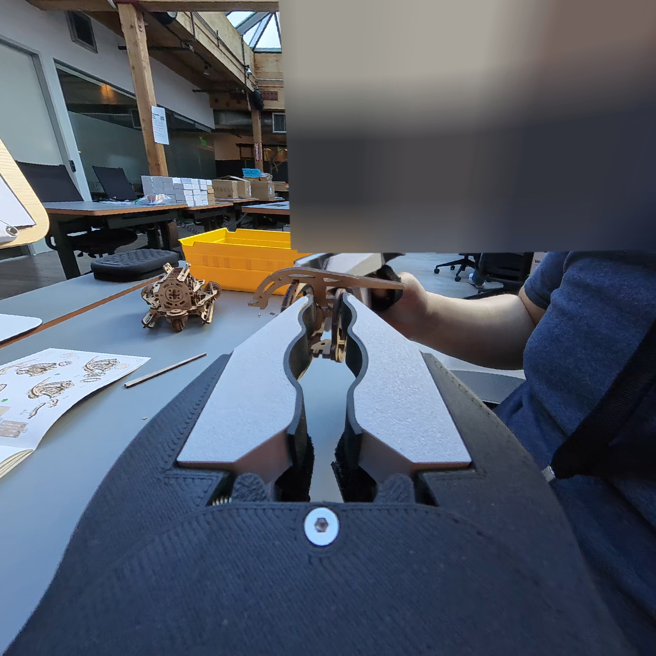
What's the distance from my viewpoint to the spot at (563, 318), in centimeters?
23.5
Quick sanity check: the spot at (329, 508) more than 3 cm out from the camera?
Yes
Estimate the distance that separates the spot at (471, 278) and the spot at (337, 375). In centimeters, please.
336.3
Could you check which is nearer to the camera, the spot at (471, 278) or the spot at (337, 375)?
spot at (337, 375)
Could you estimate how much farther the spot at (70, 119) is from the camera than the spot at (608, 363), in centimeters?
415.8
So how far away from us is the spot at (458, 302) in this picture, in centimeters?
36.0
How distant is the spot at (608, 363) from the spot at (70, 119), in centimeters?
658.6
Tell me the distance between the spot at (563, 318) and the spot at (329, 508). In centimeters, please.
26.8
